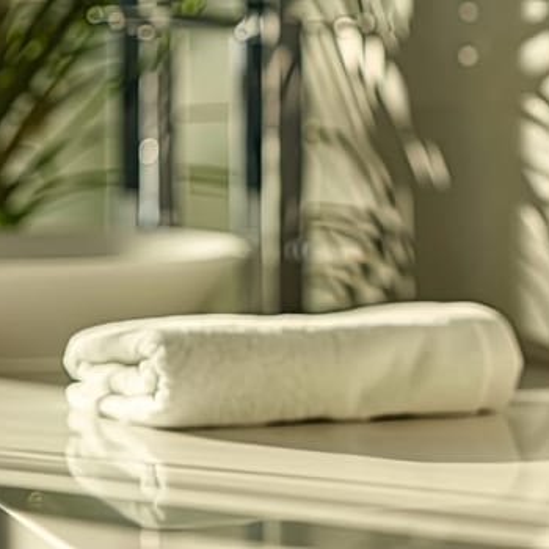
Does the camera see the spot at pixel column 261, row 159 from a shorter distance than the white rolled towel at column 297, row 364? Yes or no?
No.

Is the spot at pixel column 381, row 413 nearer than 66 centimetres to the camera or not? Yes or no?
No.

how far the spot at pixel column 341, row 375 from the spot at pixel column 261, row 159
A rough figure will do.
48 centimetres.

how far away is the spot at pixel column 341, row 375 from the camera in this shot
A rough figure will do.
135 centimetres.

